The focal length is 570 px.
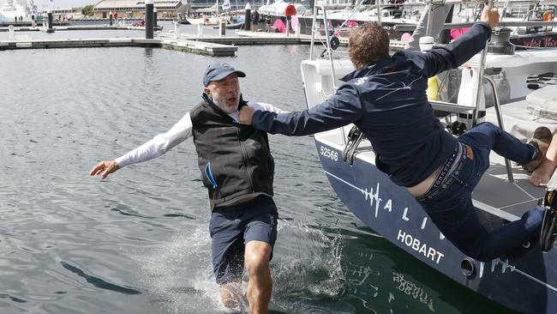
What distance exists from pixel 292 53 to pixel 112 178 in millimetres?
27230

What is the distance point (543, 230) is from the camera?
408 centimetres

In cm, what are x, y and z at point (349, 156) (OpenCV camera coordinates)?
(74, 0, 599)

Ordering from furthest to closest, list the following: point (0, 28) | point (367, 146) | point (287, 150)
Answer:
point (0, 28)
point (287, 150)
point (367, 146)

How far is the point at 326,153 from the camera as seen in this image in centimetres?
695

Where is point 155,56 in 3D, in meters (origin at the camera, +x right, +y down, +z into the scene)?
(-7.03, -5.76, 32.66)

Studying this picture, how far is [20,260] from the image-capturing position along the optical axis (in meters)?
6.32

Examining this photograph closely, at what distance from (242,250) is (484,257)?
196 centimetres

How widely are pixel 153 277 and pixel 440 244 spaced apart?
2913 mm

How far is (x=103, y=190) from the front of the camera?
29.0ft

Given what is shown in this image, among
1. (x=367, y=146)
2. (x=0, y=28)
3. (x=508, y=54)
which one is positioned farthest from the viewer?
(x=0, y=28)

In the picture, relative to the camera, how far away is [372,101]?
13.2ft

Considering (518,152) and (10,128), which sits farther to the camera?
(10,128)

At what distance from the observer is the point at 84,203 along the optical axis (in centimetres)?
823

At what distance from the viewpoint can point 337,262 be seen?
6348mm

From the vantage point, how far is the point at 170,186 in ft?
29.9

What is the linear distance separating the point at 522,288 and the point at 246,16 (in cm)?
5418

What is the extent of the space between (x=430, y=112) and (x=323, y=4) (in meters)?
2.95

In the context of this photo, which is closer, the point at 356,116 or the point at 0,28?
the point at 356,116

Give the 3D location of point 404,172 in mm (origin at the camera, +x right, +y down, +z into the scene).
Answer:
(937, 118, 4266)

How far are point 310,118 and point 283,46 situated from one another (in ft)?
123

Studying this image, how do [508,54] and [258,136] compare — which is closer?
[258,136]

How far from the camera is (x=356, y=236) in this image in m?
7.18
